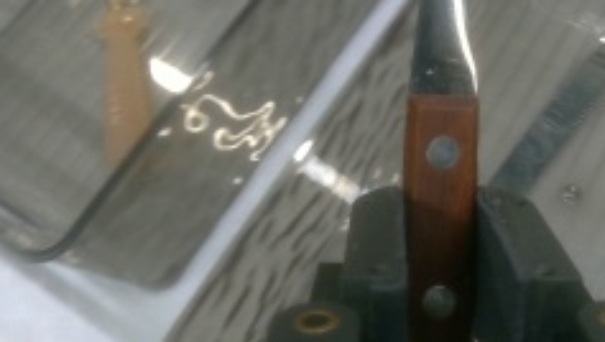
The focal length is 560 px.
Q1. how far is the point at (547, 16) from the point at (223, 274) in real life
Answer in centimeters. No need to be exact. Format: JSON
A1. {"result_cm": 19}

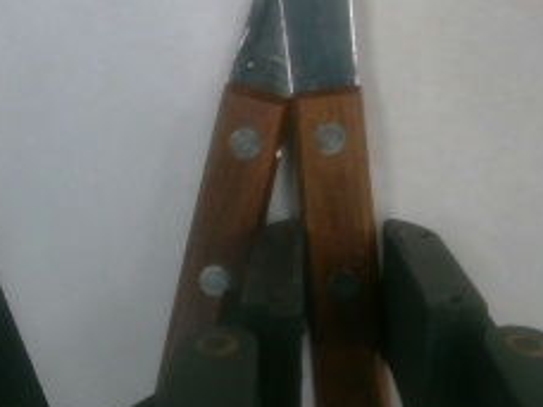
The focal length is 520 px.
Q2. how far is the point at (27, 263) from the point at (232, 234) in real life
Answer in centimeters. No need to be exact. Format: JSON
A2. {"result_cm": 5}

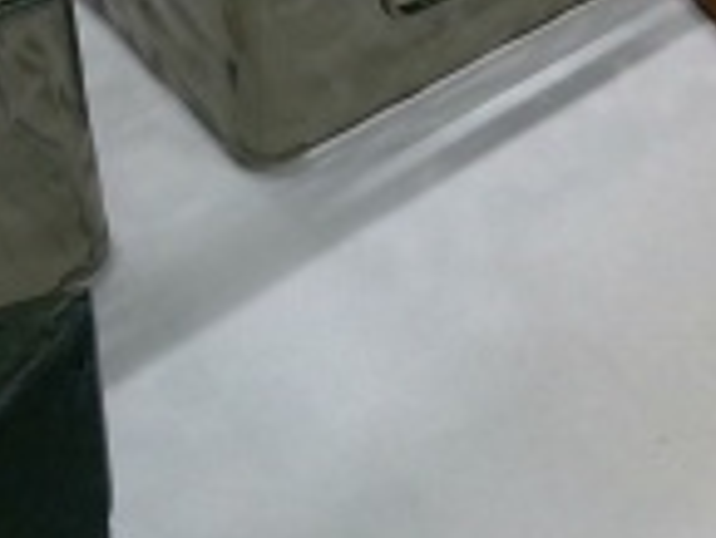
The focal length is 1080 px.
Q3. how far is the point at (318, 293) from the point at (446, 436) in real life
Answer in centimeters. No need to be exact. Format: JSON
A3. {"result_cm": 4}

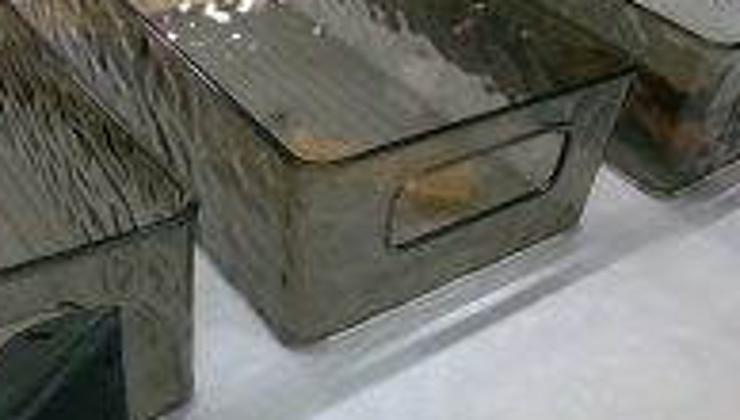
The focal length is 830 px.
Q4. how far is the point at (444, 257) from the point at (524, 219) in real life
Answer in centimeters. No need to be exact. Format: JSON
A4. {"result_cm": 4}

